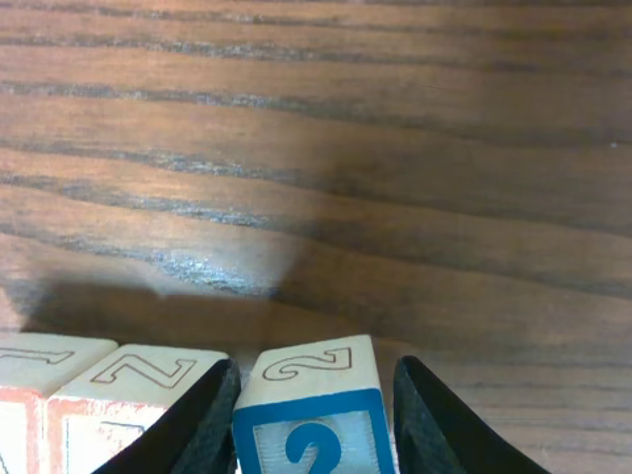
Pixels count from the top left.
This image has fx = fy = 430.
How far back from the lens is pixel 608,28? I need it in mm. The camera is 98 mm from pixel 608,28.
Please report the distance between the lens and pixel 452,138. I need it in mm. It's 103 mm away.
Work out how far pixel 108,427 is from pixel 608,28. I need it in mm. 140 mm or so.
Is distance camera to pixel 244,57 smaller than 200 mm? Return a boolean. True
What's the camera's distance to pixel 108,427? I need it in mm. Roughly 83 mm from the viewpoint.
